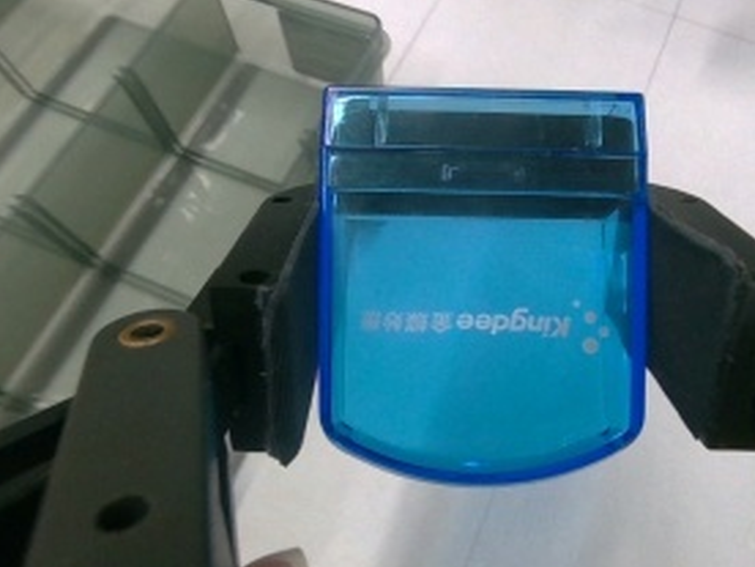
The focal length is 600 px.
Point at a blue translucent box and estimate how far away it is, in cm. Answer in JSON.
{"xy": [482, 182], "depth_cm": 9.7}
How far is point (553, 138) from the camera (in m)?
0.10
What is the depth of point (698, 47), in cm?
24.0
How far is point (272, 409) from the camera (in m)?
0.08
